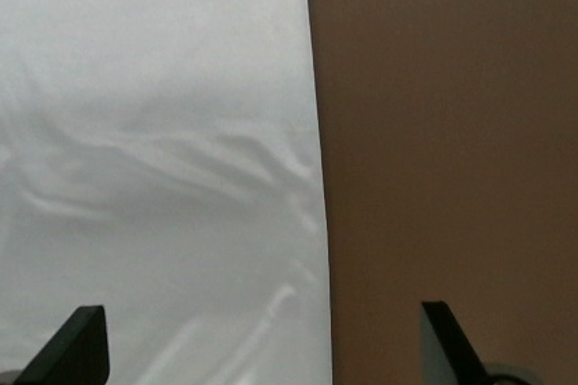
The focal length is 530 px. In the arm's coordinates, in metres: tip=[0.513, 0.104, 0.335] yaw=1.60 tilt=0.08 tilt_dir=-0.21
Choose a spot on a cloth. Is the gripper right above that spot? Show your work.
Cloth: at (77, 59)
Spot straight below the gripper: (291, 109)
Error right in the picture ≈ -0.198 m
Error up in the picture ≈ 0.050 m
Picture right, in the arm's axes = (cos(yaw), sin(yaw)) = (cos(1.60), sin(1.60)) = (-0.029, 1.000)
Picture up, in the arm's axes = (-sin(yaw), cos(yaw)) = (-1.000, -0.029)
Move = error right × picture right + error up × picture up = -0.198 × (-0.029, 1.000) + 0.050 × (-1.000, -0.029) = (-0.044, -0.199) m
Target = tip + move = (0.513, 0.104) + (-0.044, -0.199) = (0.469, -0.095) m
Length of the move = √((-0.044)² + (-0.199)²) = 0.204 m
Lined up (within 0.02 m)? 0.204 ≥ 0.02, so no
